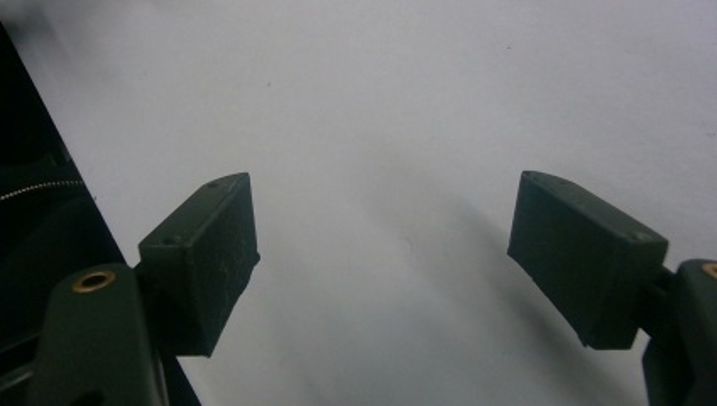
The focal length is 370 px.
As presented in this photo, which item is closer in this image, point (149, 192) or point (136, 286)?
point (136, 286)

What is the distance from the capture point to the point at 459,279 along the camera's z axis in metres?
0.13

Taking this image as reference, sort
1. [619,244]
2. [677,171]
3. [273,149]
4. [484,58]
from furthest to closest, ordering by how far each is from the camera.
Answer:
[273,149]
[484,58]
[677,171]
[619,244]

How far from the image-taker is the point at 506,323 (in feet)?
0.38

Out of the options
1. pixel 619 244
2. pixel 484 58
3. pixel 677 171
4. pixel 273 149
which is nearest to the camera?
pixel 619 244

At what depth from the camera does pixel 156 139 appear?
0.668 feet

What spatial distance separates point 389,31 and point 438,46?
2.7 centimetres

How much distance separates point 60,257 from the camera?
205mm

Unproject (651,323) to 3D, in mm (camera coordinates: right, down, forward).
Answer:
(53, 22, 66)

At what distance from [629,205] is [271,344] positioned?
0.440 ft

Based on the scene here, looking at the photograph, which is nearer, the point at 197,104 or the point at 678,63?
the point at 678,63

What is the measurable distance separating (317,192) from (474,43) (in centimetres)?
9.1

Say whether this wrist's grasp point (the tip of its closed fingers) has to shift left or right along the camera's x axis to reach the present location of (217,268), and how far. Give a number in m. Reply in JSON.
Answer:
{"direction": "left", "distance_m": 0.039}

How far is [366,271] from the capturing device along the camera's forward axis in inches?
5.45

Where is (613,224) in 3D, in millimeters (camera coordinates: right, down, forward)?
(49, 4, 70)

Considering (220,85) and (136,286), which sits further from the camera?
(220,85)

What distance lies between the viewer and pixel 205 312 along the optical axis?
2.92 inches

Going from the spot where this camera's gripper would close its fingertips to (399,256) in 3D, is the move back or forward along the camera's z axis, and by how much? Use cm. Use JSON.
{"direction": "forward", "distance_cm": 2.3}

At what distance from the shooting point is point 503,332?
0.12 meters

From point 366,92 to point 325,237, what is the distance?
2.66 inches

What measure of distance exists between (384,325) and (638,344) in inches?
2.95

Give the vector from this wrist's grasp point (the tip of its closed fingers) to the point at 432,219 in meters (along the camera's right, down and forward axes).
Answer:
(0.019, 0.000, 0.024)

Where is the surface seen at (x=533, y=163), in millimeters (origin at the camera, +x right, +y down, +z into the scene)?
(62, -14, 130)

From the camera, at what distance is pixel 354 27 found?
179mm

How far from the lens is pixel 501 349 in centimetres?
11.5

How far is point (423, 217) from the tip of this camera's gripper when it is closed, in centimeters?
3.0

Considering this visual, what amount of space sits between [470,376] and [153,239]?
0.327 ft
